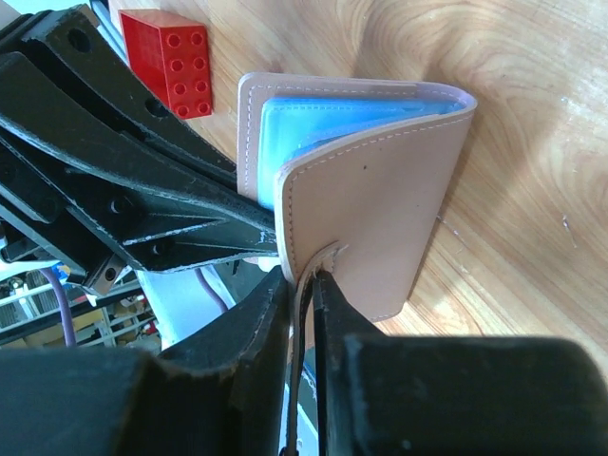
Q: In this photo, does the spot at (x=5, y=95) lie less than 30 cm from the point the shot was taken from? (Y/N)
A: Y
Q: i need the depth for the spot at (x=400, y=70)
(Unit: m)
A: 0.16 m
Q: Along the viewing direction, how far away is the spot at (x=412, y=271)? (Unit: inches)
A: 7 in
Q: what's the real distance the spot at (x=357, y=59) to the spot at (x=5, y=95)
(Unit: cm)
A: 13 cm
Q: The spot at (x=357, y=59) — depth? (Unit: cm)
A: 18 cm
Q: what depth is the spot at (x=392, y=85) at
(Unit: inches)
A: 5 in
